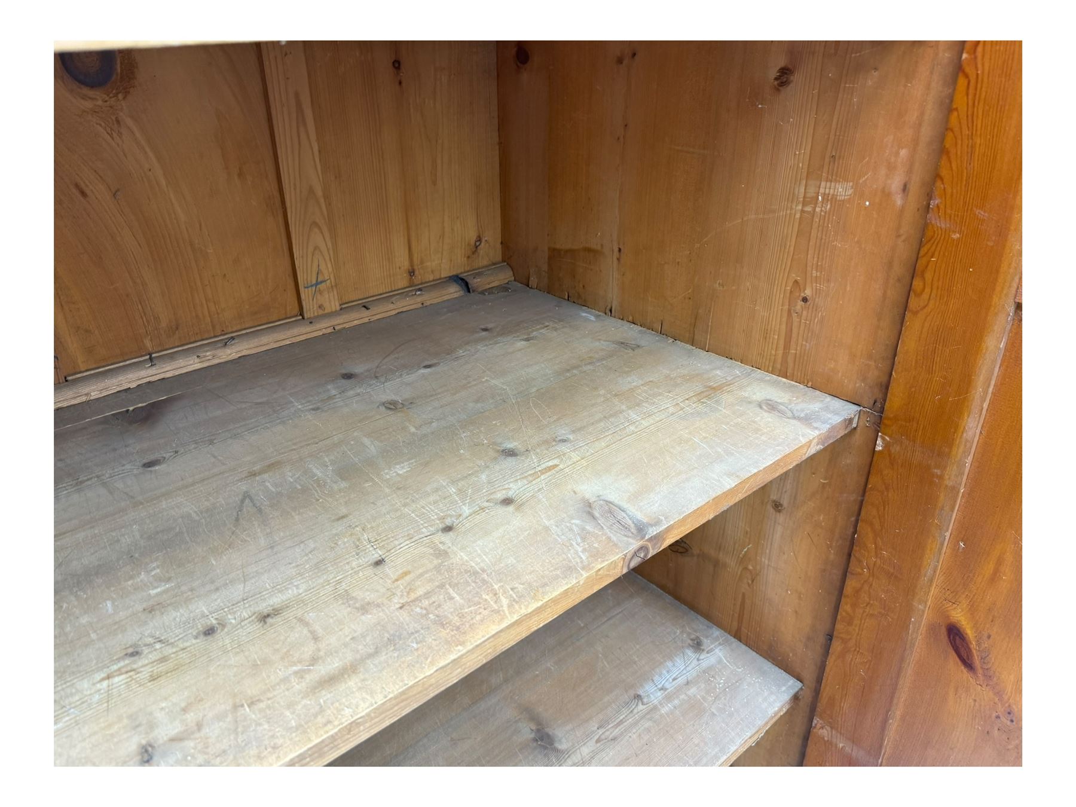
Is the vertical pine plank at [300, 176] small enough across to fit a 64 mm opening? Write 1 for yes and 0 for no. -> 1
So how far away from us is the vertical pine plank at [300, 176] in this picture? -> 1088 mm
